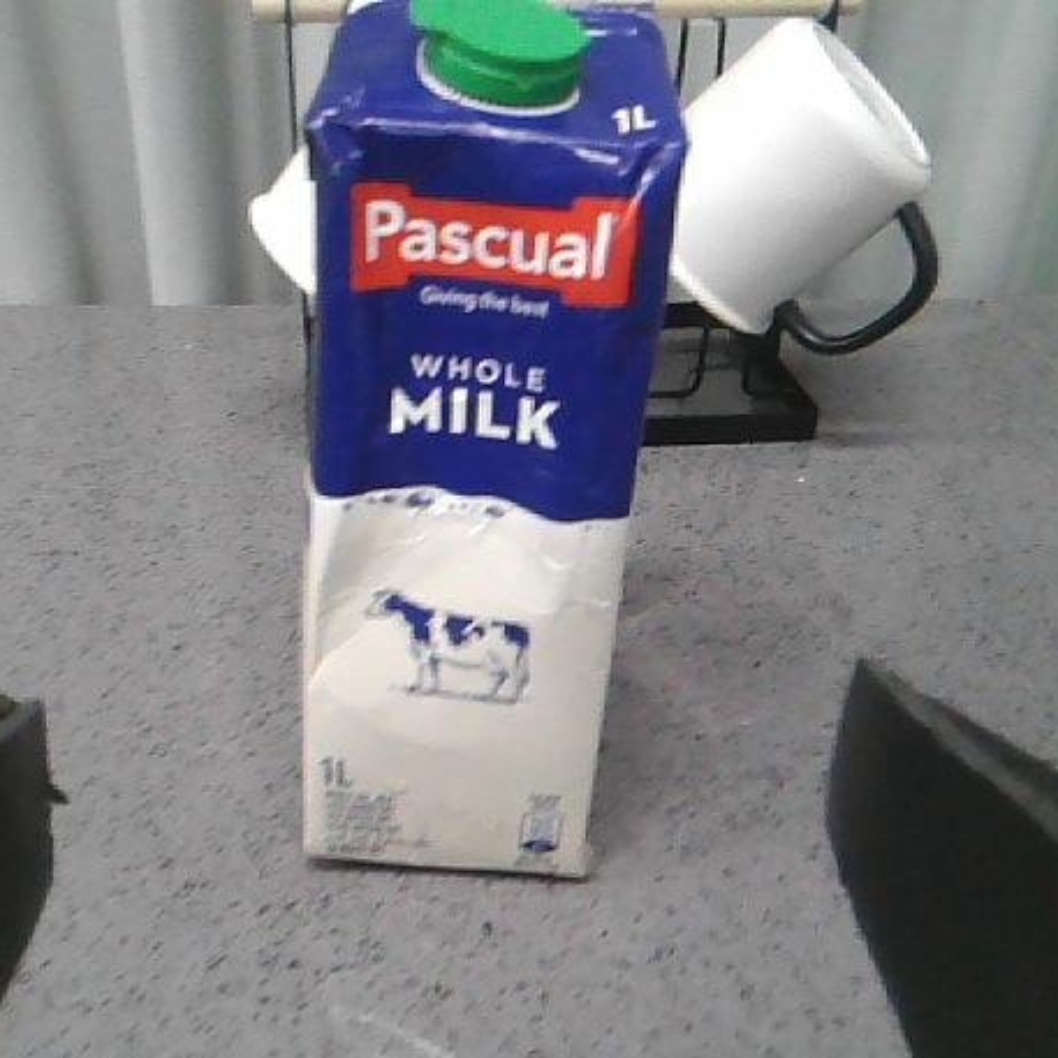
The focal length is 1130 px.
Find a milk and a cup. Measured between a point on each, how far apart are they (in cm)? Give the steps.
Milk: pixel (491, 237), depth: about 21.5 cm
Cup: pixel (804, 160), depth: about 40.8 cm
Offset across the image: about 14.0 cm
Depth offset = 40.8 - 21.5 = 19.3 cm
Distance = sqrt(offset across the image^2 + depth offset^2) = sqrt(14.0^2 + 19.3^2) = 23.8 cm
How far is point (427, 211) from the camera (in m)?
0.214
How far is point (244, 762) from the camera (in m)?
0.335
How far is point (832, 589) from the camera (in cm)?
41.0
